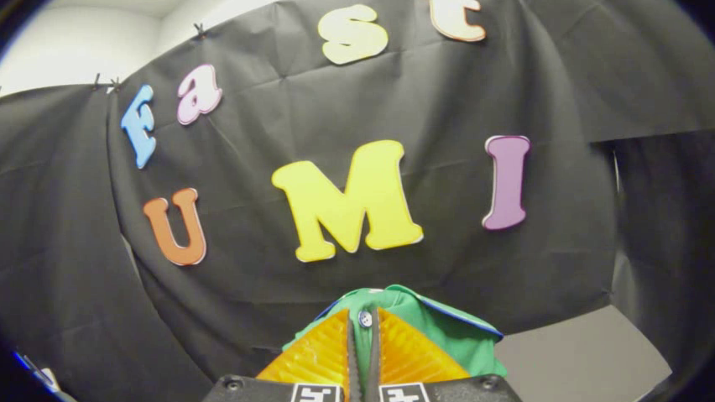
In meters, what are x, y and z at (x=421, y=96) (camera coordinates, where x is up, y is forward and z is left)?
(0.302, 0.624, -0.160)

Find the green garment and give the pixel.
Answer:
(447, 330)

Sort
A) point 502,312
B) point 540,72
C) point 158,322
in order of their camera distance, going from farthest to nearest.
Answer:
1. point 158,322
2. point 502,312
3. point 540,72

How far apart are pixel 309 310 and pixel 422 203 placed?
50.9cm

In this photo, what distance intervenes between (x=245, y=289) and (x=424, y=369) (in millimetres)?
858

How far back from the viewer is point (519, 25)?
0.520m

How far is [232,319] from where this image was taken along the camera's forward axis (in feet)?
2.724

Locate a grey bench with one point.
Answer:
(577, 368)

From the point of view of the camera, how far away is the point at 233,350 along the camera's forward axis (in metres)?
0.865

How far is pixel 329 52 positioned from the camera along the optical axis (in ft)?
2.098

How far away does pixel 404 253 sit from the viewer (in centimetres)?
69.5

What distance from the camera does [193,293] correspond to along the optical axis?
832 millimetres

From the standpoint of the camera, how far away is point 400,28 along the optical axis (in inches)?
23.68

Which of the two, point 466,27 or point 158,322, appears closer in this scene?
point 466,27

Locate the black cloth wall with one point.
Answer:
[74, 250]

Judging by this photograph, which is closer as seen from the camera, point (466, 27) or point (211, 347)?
point (466, 27)

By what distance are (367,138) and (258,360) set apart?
1.039 meters

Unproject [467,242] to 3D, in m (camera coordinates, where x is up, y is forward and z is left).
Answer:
(-0.125, 0.667, -0.291)

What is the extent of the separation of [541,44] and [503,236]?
2.197ft

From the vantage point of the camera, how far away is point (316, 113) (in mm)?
672
